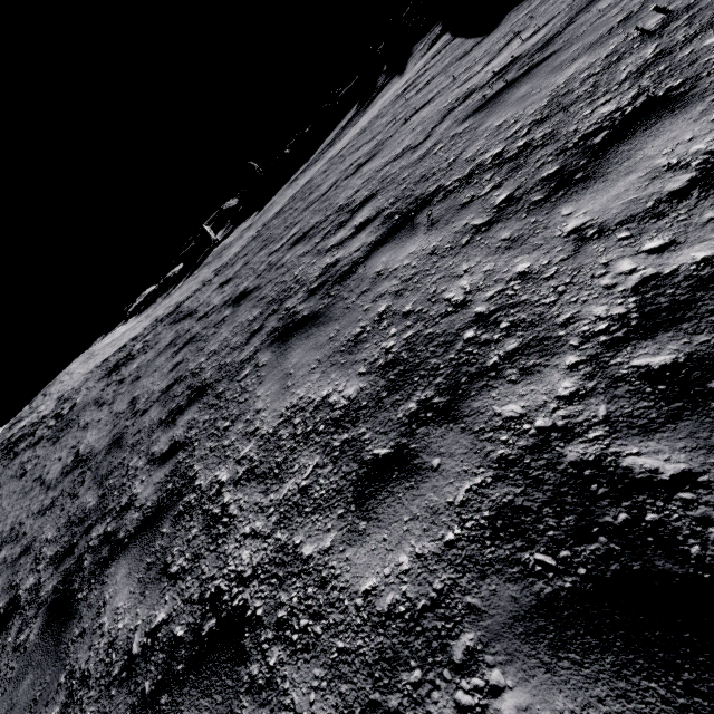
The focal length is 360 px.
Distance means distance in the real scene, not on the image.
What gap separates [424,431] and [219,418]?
313cm

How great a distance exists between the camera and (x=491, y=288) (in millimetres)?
2287

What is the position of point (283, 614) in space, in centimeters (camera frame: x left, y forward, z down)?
(37, 182, 131)

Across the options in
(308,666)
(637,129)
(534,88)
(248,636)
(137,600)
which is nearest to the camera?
(308,666)

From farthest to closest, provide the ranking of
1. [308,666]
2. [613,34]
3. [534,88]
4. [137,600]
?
[534,88] → [613,34] → [137,600] → [308,666]

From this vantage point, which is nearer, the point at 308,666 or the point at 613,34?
the point at 308,666

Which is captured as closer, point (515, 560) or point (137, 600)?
point (515, 560)

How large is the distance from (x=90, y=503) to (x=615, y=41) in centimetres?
912

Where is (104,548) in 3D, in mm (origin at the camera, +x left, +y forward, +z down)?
(3028, 4277, 2292)

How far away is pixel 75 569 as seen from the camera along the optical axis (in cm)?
454

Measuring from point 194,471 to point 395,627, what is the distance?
3063 millimetres

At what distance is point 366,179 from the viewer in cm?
707

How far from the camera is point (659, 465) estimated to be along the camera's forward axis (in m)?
1.15

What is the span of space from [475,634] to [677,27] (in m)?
4.34

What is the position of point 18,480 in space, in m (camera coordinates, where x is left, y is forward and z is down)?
(12.05, 12.70, 4.39)

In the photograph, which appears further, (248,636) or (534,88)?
(534,88)

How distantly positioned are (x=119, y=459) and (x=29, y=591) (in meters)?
2.09

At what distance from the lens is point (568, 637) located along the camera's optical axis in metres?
1.05

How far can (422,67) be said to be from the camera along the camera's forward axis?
1447 cm

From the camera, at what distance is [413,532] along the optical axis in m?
1.60

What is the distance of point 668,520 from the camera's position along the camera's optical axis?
1.06 metres

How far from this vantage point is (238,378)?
15.6 ft

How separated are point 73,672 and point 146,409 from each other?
5.21m
